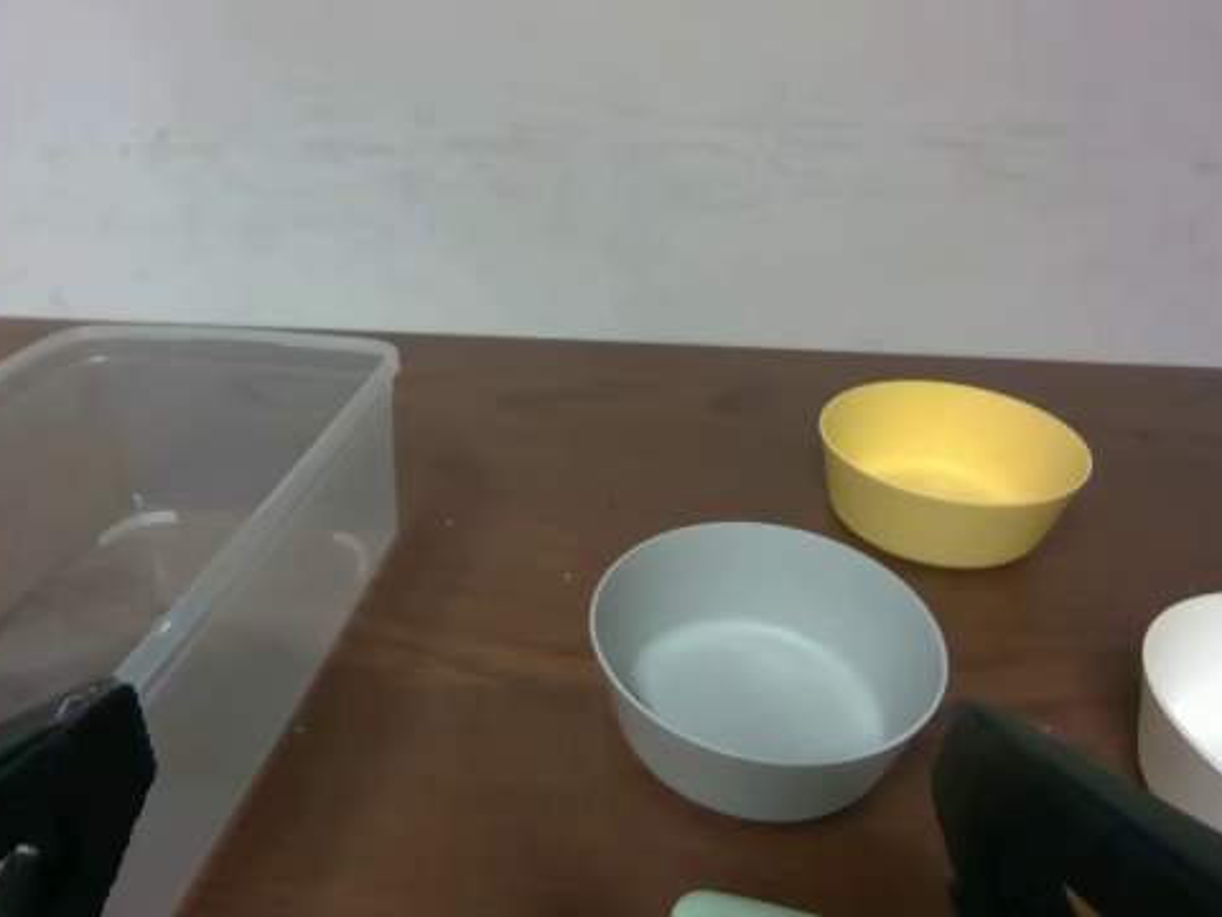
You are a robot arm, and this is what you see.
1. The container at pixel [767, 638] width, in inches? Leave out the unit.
4.7
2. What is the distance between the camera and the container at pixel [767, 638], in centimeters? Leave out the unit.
34.5
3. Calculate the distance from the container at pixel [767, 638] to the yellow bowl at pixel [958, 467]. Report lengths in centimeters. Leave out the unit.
17.8
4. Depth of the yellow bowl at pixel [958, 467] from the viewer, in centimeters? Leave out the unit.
44.3
